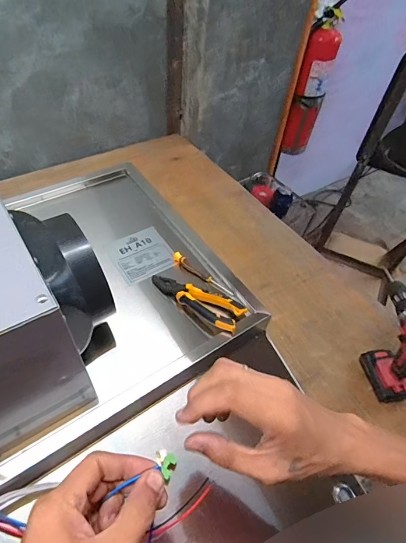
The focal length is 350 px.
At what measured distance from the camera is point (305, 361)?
800mm

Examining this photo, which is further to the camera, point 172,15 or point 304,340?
point 172,15

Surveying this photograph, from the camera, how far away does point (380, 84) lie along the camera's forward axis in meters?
2.195

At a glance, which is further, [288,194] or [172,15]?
[288,194]

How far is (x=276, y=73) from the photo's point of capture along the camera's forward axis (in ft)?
4.599

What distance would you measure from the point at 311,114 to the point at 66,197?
149.1cm

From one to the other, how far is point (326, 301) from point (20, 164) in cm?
106.4

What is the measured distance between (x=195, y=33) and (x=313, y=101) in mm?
807

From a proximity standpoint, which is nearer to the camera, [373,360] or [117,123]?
[373,360]

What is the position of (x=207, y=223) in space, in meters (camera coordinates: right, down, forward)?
(0.014, -0.151, 1.095)

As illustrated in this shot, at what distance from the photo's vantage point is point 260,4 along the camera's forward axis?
1.145m

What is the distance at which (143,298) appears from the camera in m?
0.600

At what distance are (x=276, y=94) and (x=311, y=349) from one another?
1.149 metres

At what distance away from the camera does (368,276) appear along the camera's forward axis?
2.048 metres

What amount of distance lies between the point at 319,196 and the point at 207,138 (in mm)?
1547

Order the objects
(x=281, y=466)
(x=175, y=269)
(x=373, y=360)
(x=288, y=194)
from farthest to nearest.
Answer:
(x=288, y=194) > (x=373, y=360) > (x=175, y=269) > (x=281, y=466)

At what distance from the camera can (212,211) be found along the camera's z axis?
1.143m

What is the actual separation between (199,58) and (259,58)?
254 mm

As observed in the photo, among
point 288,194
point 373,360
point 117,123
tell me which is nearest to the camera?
point 373,360

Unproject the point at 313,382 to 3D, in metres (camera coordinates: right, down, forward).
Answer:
(0.243, 0.246, 0.766)

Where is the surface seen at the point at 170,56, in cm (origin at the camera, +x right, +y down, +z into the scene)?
(-11.4, -76.0, 123.3)

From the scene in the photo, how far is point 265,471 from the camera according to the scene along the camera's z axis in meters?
0.268

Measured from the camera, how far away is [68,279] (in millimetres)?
385
